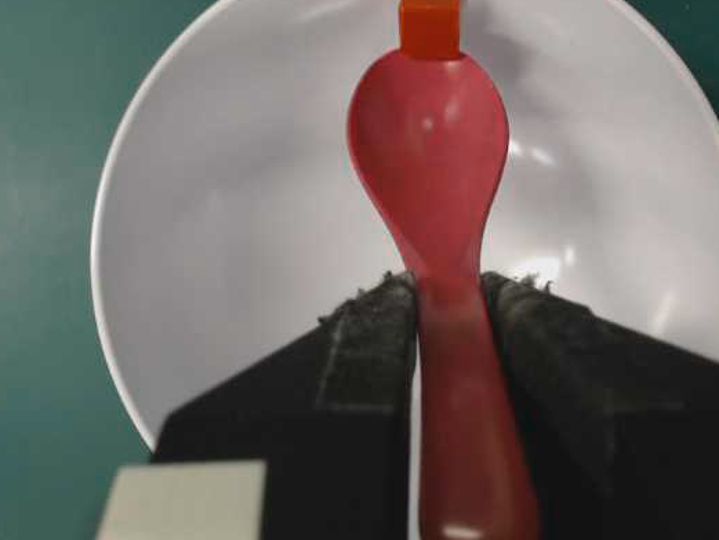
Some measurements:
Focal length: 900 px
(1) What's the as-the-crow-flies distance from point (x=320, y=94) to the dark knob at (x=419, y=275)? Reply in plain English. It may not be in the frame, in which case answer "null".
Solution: null
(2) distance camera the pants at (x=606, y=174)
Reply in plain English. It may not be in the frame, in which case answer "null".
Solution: null
(3) Depth-wise, point (x=613, y=300) or point (x=50, y=417): which comes first? Reply in plain English.
Solution: Of point (x=613, y=300) and point (x=50, y=417), the lower depth value goes to point (x=613, y=300).
(4) Point (x=326, y=236) to point (x=156, y=344), how far? Reply in plain English.
Solution: A straight line from point (x=326, y=236) to point (x=156, y=344) would be 6.2cm long.
